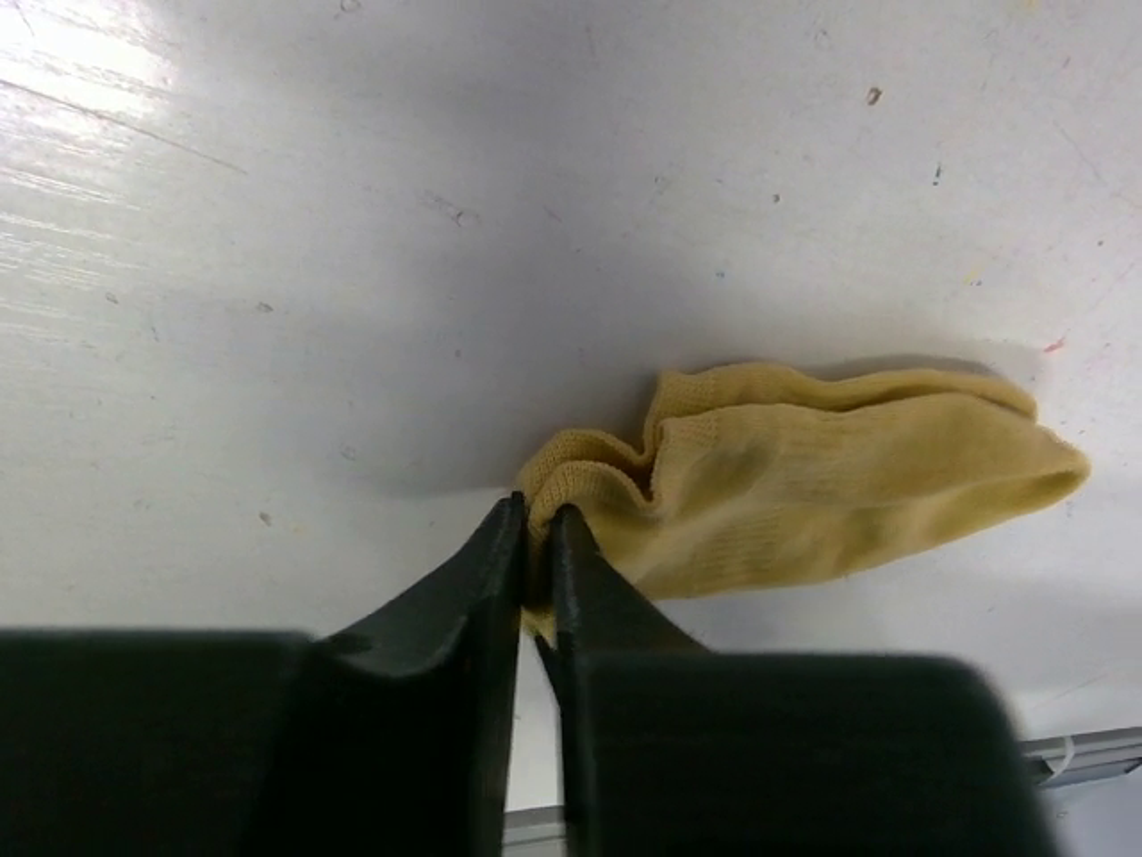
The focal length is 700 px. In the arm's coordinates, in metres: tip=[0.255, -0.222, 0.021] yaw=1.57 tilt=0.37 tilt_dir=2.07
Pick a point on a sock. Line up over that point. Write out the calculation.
Sock: pixel (839, 482)
Spot straight below the gripper: (526, 481)
Offset right in the image ≈ 0.074 m
Offset up in the image ≈ -0.009 m
Image right, in the arm's axes = (cos(yaw), sin(yaw)) = (cos(1.57), sin(1.57)) = (0.001, 1.000)
Image up, in the arm's axes = (-sin(yaw), cos(yaw)) = (-1.000, 0.001)
Move = offset right · image right + offset up · image up = 0.074 · (0.001, 1.000) + (-0.009) · (-1.000, 0.001) = (0.009, 0.074) m
New position = tip + move = (0.255, -0.222) + (0.009, 0.074) = (0.264, -0.148) m
Distance to move = √(0.009² + 0.074²) = 0.075 m
Lined up before moving (within 0.02 m)? 0.075 ≥ 0.02, so no
